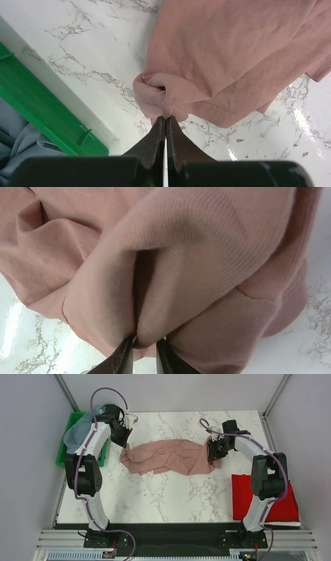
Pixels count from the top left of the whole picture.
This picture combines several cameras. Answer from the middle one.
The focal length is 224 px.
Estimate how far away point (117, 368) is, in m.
0.094
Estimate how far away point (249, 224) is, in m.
0.069
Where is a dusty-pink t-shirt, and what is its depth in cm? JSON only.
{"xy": [205, 236], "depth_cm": 7.6}
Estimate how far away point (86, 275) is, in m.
0.112
